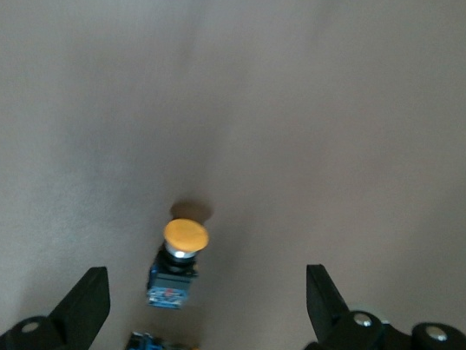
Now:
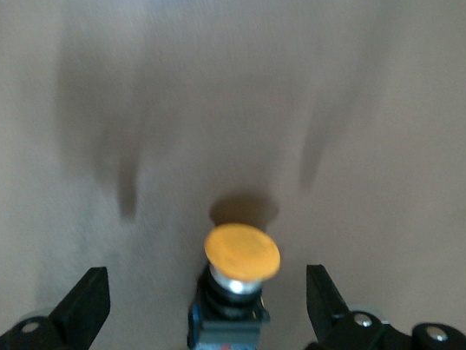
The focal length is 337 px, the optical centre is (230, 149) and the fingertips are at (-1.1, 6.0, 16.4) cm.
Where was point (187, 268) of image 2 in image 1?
[152, 242]
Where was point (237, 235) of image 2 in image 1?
[184, 225]
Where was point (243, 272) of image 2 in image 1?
[185, 247]
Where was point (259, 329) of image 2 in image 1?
[190, 281]
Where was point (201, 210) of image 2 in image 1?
[165, 208]
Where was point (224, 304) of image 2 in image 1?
[171, 264]
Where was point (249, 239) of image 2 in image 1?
[191, 228]
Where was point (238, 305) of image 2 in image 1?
[179, 265]
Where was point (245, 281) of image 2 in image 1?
[185, 252]
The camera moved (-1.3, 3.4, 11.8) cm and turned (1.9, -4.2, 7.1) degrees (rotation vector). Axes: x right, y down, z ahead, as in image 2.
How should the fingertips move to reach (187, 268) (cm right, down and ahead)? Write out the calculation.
Match in image 1: (152, 242)
Lens distortion: small
Corrected for the turn = (152, 242) rotated by (-1.9, 4.2, -7.1) degrees = (190, 260)
Parallax in y = 260 - 268 = -8 px, too small to triangulate
Depth: about 19.3 cm
Right of the camera = (x - centre x) * depth / focal length = (187 - 230) * 19.3 / 337 = -2.5 cm
Down from the camera = (y - centre y) * depth / focal length = (268 - 149) * 19.3 / 337 = 6.8 cm
From the fingertips = (right, down, depth) - fingertips = (-2.5, 6.8, 19.3) - (-1.1, 6.0, 16.4) = (-1.4, 0.8, 2.9) cm
Between the fingers? no
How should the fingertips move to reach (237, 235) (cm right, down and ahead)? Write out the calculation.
Match in image 1: (184, 225)
Lens distortion: small
Corrected for the turn = (184, 225) rotated by (-1.9, 4.2, -7.1) degrees = (219, 240)
Parallax in x = 219 - 237 = -18 px
Pixels from centre = 219 - 230 = -11 px
Depth = (focal length * move right - pixels from centre * move ahead) / parallax = (337 * (-1.3) - (-11) * 11.8) / (-18) = (-438.1 - (-129.8)) / (-18) = -308.3 / (-18) = 17.1 cm
Right of the camera = (x - centre x) * depth / focal length = (237 - 230) * 17.1 / 337 = 0.4 cm
Down from the camera = (y - centre y) * depth / focal length = (235 - 149) * 17.1 / 337 = 4.4 cm
From the fingertips = (right, down, depth) - fingertips = (0.4, 4.4, 17.1) - (-1.1, 6.0, 16.4) = (1.5, -1.6, 0.7) cm
Between the fingers? maybe
